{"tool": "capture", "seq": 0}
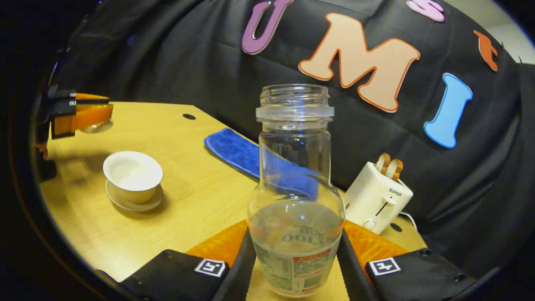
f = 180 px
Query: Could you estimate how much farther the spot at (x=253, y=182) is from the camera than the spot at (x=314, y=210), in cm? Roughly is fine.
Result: 34
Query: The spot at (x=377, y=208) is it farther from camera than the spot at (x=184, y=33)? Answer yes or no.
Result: No
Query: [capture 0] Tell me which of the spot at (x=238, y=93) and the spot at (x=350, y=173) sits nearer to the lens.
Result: spot at (x=350, y=173)
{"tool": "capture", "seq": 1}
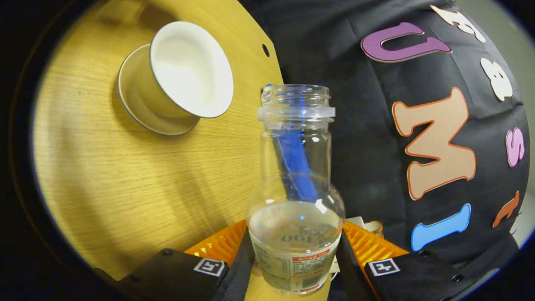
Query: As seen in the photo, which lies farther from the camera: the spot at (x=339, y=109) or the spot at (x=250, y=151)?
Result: spot at (x=339, y=109)
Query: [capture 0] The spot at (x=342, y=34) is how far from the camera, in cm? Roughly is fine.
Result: 46
